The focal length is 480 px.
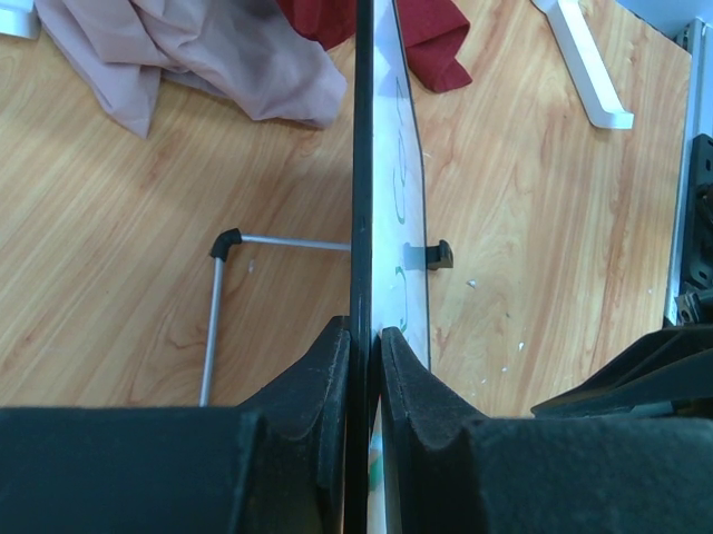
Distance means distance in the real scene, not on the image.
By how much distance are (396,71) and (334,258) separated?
171mm

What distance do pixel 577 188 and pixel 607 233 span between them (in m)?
0.051

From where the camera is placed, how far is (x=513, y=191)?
43.1 centimetres

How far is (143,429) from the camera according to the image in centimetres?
3.4

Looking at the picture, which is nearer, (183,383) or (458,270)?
(183,383)

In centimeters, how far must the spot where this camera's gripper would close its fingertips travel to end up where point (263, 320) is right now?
18.5

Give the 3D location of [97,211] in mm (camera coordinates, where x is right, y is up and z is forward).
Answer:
(-166, 35, 310)

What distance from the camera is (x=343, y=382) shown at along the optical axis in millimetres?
102

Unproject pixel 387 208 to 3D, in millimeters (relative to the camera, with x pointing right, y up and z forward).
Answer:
(11, 20, 165)

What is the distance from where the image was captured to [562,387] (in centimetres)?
37.9

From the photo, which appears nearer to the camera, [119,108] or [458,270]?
[119,108]

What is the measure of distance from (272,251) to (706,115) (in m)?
0.567

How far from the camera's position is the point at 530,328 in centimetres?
38.9

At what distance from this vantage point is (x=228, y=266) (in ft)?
1.072

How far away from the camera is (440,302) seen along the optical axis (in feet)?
1.214

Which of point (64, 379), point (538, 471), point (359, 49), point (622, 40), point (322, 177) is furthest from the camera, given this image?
point (622, 40)

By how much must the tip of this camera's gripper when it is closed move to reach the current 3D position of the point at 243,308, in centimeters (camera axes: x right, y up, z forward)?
(-7.7, -0.8, 17.1)

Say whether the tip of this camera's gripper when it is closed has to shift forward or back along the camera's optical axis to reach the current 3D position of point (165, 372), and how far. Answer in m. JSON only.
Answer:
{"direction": "forward", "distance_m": 0.144}

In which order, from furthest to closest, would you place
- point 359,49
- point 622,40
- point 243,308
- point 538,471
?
point 622,40
point 243,308
point 359,49
point 538,471

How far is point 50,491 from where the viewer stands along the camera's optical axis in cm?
3.1

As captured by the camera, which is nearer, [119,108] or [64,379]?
[64,379]

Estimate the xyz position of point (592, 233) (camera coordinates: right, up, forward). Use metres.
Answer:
(0.222, 0.032, 0.446)

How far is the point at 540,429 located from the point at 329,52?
1.402 ft

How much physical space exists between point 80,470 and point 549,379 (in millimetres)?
395

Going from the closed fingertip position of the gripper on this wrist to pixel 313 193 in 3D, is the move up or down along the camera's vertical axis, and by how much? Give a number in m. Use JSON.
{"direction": "up", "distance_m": 0.076}

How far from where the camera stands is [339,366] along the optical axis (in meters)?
0.104

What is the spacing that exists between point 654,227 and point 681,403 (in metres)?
0.341
